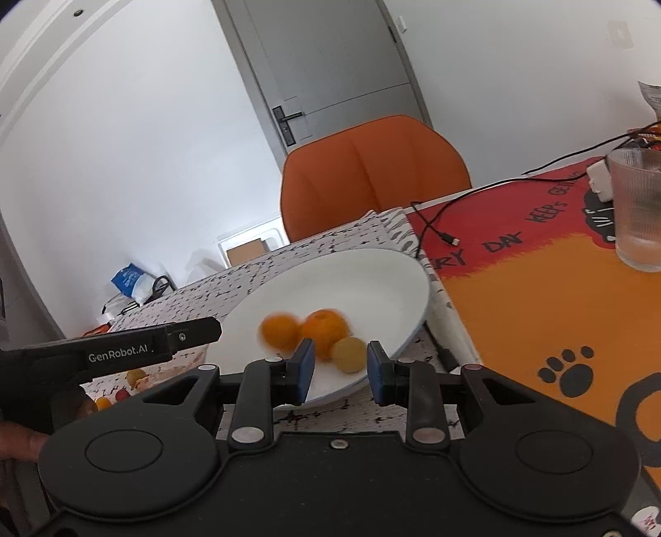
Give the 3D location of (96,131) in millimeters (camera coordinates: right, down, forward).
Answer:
(-1615, -937, 1405)

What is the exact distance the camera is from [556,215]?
321mm

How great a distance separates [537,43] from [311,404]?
862mm

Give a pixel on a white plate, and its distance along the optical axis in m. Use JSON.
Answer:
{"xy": [351, 281], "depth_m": 0.316}

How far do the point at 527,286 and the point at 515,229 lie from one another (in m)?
0.12

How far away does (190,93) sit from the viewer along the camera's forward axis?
139.7 cm

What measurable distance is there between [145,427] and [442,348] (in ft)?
0.64

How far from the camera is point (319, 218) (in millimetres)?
729

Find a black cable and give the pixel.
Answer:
(450, 239)

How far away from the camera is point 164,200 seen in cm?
166.7

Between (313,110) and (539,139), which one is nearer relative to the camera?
(539,139)

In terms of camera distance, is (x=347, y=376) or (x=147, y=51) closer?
(x=347, y=376)

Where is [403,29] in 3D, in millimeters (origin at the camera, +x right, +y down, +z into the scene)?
(324, -1255, 1195)

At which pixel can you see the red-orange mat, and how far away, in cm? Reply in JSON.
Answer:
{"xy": [558, 298], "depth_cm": 21.3}

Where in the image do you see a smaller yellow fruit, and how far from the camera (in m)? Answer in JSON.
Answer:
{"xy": [349, 354], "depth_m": 0.213}

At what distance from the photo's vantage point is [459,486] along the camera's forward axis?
0.134 feet

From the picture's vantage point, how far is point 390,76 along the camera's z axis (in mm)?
1415

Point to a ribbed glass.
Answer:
(638,207)

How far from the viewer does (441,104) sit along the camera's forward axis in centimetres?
128.5

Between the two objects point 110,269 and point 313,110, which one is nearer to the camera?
point 313,110

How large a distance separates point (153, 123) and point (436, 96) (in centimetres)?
160.0

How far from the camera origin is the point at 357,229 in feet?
1.60
